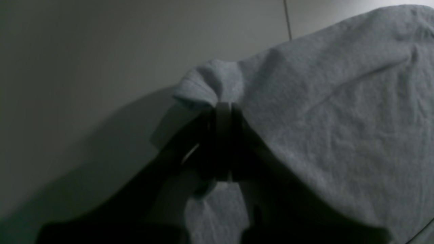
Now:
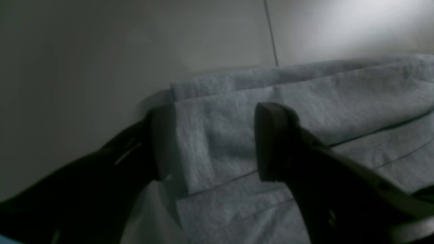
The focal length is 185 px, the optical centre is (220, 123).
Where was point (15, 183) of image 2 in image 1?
out of view
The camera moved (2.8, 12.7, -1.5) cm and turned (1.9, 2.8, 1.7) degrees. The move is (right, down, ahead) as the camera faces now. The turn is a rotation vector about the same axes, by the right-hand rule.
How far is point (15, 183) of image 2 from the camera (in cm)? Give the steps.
Match in image 1: out of view, so can't triangulate
Depth ~ 13.6 cm
